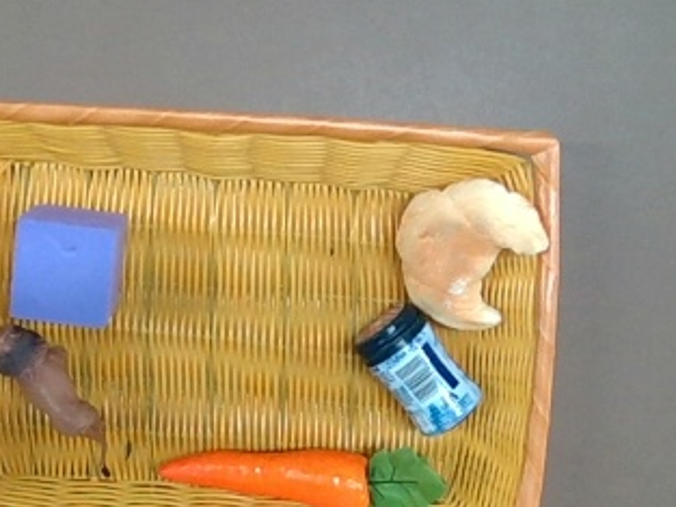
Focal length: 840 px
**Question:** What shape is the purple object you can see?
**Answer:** The purple object is shaped like a cube.

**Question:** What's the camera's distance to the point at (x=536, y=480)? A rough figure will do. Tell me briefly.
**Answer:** From the lens, the point at (x=536, y=480) is about 53 cm away.

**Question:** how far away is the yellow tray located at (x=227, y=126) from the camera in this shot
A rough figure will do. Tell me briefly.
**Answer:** Measured from the camera, the yellow tray located at (x=227, y=126) is 49 cm away.

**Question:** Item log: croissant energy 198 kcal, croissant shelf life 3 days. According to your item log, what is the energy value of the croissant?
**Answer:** 198 kcal

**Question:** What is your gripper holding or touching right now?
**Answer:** Nothing that can be seen

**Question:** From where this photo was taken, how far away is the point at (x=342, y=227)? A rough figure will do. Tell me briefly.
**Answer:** Along the camera's viewing axis, the point at (x=342, y=227) is 56 cm out.

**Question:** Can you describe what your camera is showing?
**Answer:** A woven basket on a grey surface holds a purple block, a croissant, a small container with a dark lid, a carrot with a green top and a brown object at the left edge.

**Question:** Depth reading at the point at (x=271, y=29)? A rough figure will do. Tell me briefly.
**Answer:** Along the camera's viewing axis, the point at (x=271, y=29) is 55 cm out.

